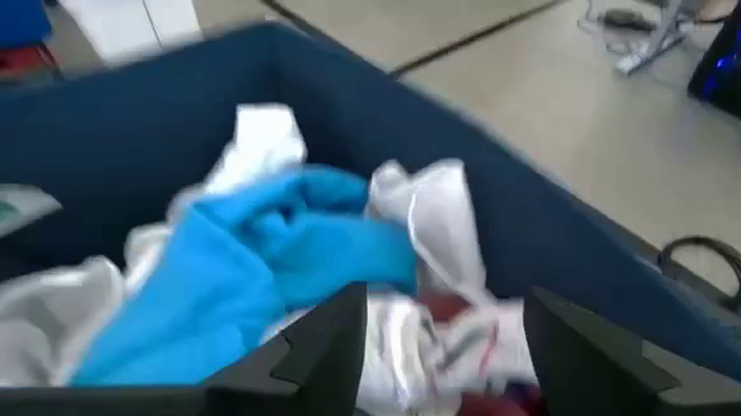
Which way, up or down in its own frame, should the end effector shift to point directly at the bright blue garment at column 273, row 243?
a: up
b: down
b
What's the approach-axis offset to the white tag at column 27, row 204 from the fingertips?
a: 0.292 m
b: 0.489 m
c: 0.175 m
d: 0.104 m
c
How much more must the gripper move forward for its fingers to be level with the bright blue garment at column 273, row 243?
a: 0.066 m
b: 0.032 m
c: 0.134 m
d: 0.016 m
c
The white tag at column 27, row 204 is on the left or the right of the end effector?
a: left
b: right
a
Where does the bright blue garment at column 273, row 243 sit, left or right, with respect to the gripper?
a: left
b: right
a
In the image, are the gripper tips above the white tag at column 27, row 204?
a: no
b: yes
a
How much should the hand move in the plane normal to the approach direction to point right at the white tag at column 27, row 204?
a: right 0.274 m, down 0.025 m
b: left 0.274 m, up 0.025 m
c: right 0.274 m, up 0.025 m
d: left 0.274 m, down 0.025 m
d
